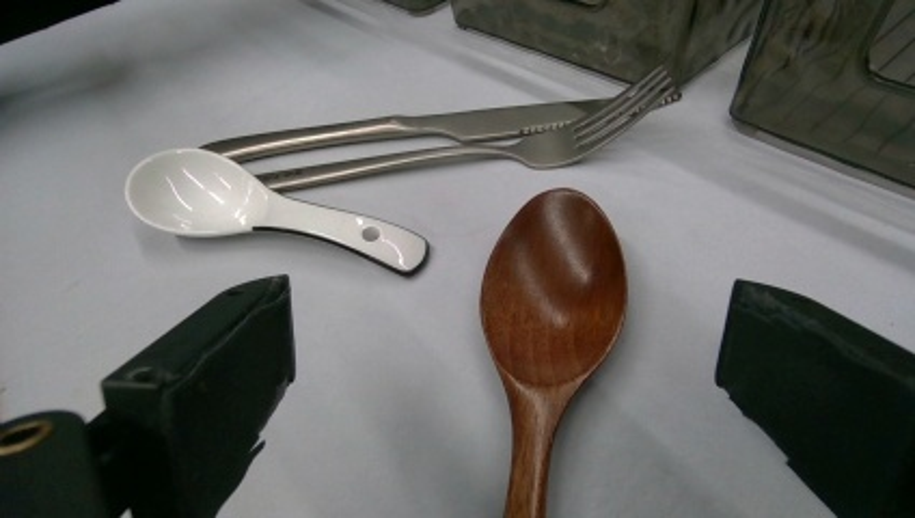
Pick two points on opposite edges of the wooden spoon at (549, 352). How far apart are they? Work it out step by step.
Real size: about 3.1 cm
Endpoints: (490, 352), (607, 352)
Size in pixels = 607 - 490 = 117 px
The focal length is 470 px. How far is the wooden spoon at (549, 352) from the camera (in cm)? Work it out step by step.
Depth = focal length * real size / size in pixels = 470 * 3.1 / 117 = 12.5 cm
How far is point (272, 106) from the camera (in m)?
0.260
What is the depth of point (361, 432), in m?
0.129
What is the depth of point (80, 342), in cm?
17.0
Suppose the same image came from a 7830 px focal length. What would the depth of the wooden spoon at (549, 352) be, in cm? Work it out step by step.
Depth = focal length * real size / size in pixels = 7830 * 3.1 / 117 = 207.5 cm
